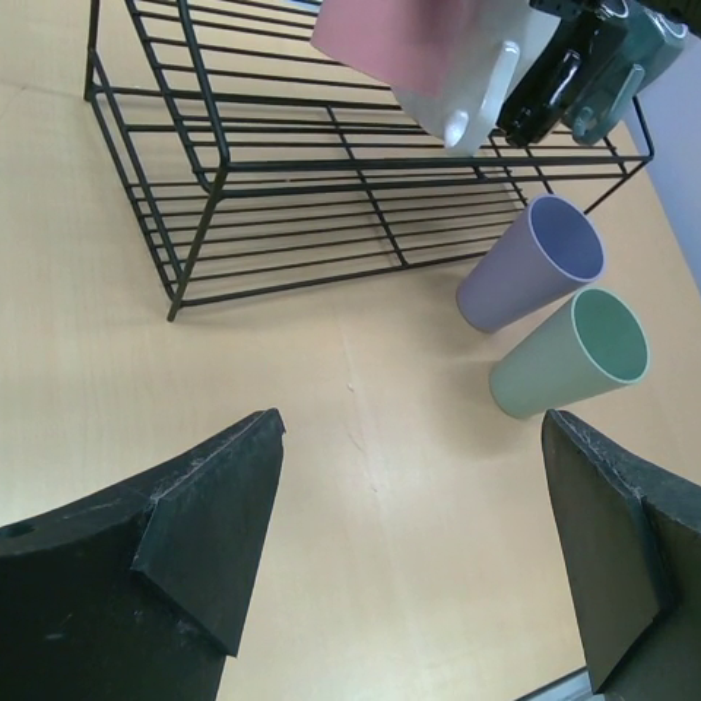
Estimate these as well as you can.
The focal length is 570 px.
1. Does the green cup @ (571, 349) need to be pushed right or left to be horizontally centred in the photo?
left
2. to bring the green cup @ (571, 349) to the pink cup @ (399, 43), closer to camera or farther from camera?
closer
3. which direction should the gripper slide sideways so it gets farther from the pink cup @ (399, 43)?
right
4. To reach the pink cup @ (399, 43), which vertical direction in the picture must the green cup @ (571, 349) travel?
up
